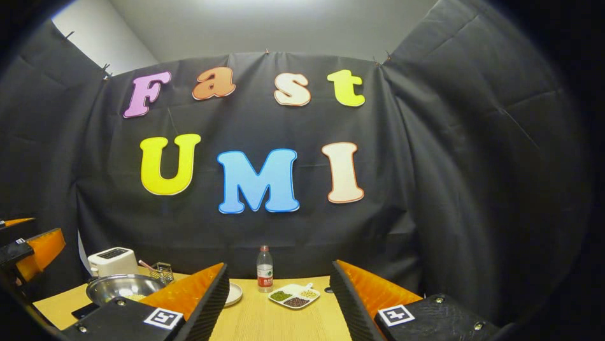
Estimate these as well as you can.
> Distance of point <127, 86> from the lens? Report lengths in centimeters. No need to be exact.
84 cm
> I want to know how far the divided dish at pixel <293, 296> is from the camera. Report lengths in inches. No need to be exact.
23 in
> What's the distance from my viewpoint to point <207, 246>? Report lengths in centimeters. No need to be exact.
75 cm
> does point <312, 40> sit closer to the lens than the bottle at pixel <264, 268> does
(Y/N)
N
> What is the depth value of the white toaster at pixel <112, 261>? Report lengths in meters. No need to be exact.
0.40 m
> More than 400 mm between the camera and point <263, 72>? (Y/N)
Y
